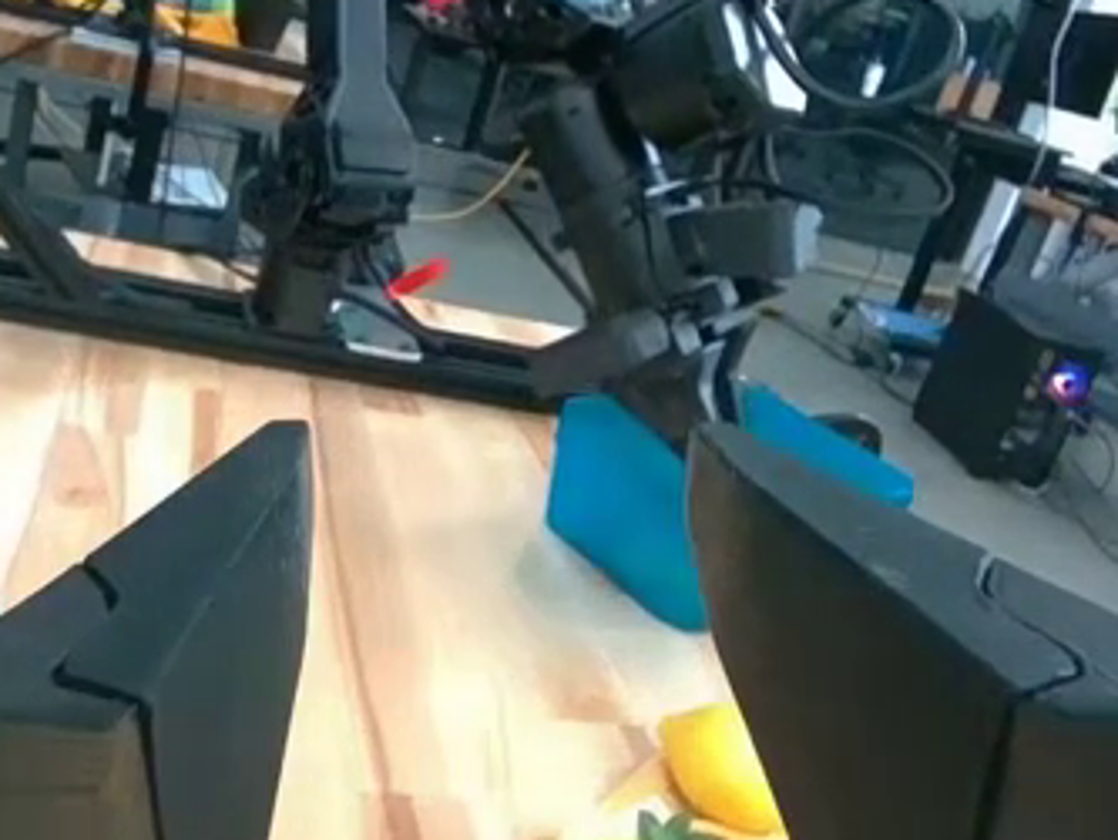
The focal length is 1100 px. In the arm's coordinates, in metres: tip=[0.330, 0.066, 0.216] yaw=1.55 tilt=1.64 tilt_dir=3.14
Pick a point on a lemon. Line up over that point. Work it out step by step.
Lemon: at (710, 750)
Where the gripper would land: below the picture
Offset right in the picture ≈ 0.151 m
Offset up in the picture ≈ 0.241 m
Picture right, in the arm's axes = (cos(yaw), sin(yaw)) = (cos(1.55), sin(1.55)) = (0.021, 1.000)
Picture up, in the arm's axes = (-sin(yaw), cos(yaw)) = (-1.000, 0.021)
Move = offset right · picture right + offset up · picture up = 0.151 · (0.021, 1.000) + 0.241 · (-1.000, 0.021) = (-0.238, 0.156) m
Goal = tip + move = (0.330, 0.066) + (-0.238, 0.156) = (0.092, 0.222) m
Length of the move = √((-0.238)² + 0.156²) = 0.285 m
Lined up before moving (within 0.02 m)? 0.285 ≥ 0.02, so no
